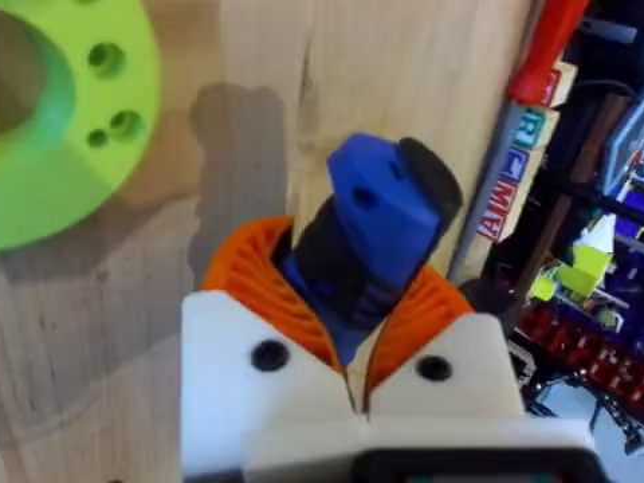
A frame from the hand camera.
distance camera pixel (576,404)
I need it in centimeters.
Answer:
181.3 cm
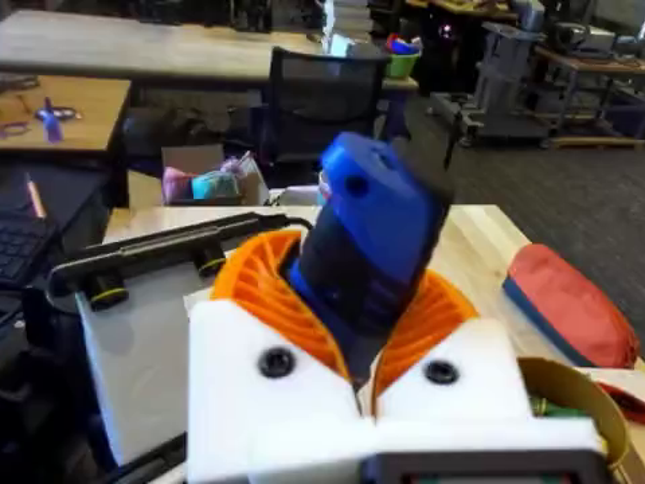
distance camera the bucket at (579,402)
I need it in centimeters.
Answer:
51.6 cm
